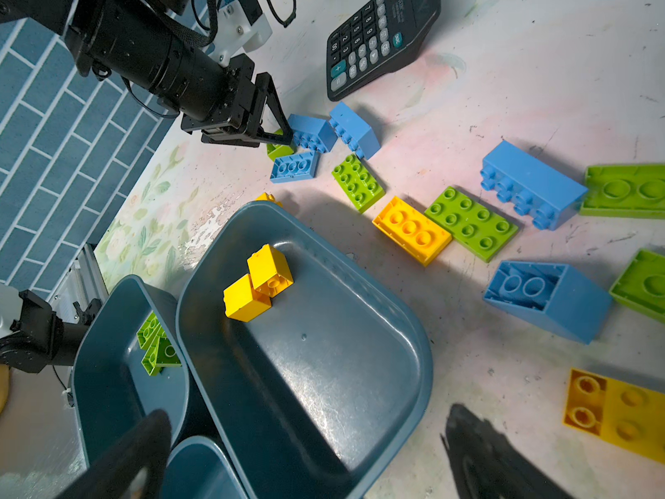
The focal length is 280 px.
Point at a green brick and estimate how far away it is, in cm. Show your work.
Position in the image: (480, 229)
Edge pixels: (457, 241), (483, 205)
Size in pixels = √((483 - 457)² + (241 - 205)²) = 44 px
Physical size ≈ 3.4 cm
Distance = focal length × physical size / size in pixels = 280 × 3.4 / 44 = 21.6 cm
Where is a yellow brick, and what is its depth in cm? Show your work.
Position in the image: (247, 302)
Edge pixels: (232, 284), (255, 317)
Size in pixels = √((255 - 232)² + (317 - 284)²) = 40 px
Physical size ≈ 4.3 cm
Distance = focal length × physical size / size in pixels = 280 × 4.3 / 40 = 30.1 cm
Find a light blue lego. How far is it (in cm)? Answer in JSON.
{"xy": [546, 196], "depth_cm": 18.8}
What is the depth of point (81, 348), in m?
0.39
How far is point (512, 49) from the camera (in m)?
0.27
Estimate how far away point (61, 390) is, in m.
0.52
